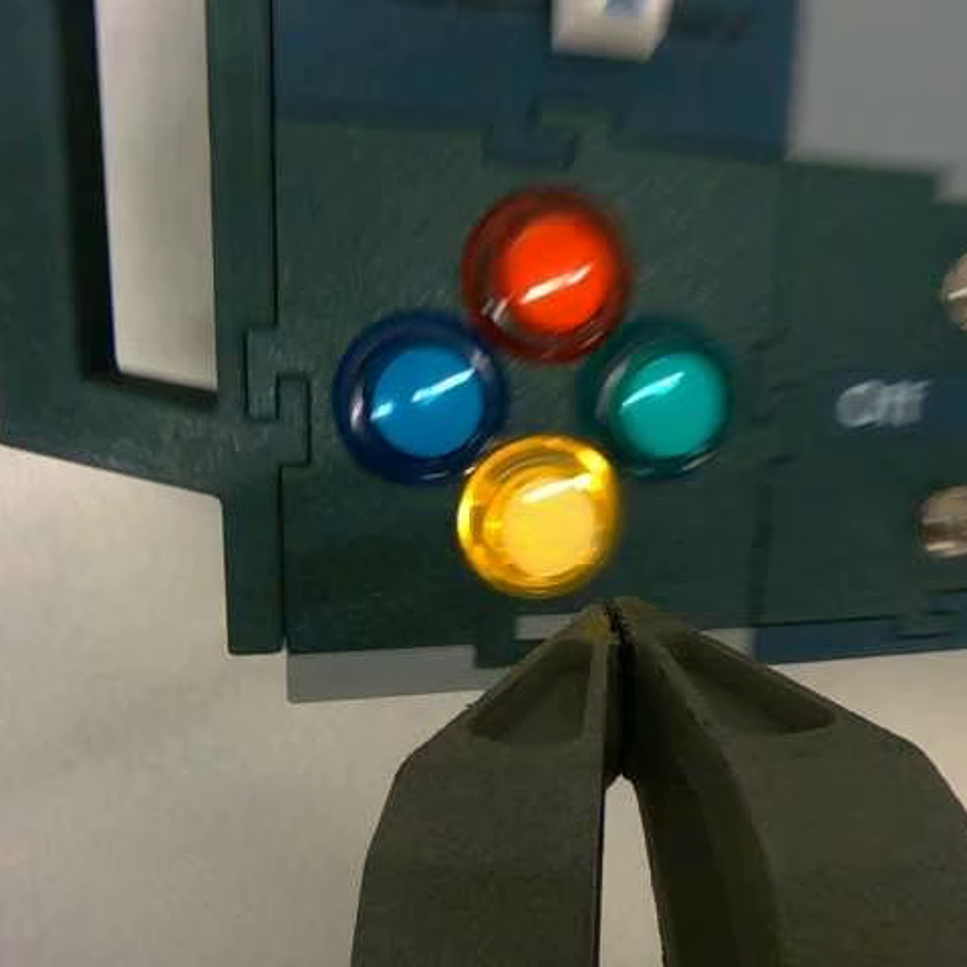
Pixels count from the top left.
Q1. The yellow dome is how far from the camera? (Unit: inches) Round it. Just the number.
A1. 7

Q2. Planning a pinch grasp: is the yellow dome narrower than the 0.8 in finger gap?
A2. no

